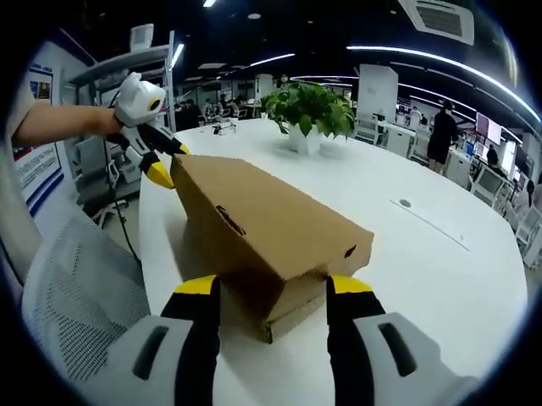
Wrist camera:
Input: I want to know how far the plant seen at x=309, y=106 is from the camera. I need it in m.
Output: Roughly 0.6 m from the viewpoint.
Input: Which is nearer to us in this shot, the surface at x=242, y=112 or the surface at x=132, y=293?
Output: I'd say the surface at x=132, y=293.
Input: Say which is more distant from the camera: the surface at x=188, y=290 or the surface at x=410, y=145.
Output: The farther one is the surface at x=410, y=145.
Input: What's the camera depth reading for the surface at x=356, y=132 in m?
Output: 3.0 m, roughly.
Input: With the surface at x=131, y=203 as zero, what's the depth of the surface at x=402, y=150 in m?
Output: 0.5 m farther.
